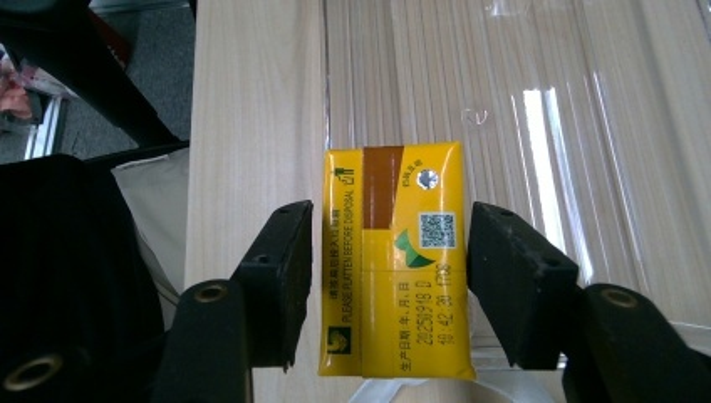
### The drink carton at 394,259 is how far from the spot at pixel 301,59, in millimeters?
209

### The spot at pixel 327,387 is how far from the spot at pixel 346,331, in millimeters?
138

### The spot at pixel 91,259 is how far from the spot at pixel 279,271, in millimeters?
309

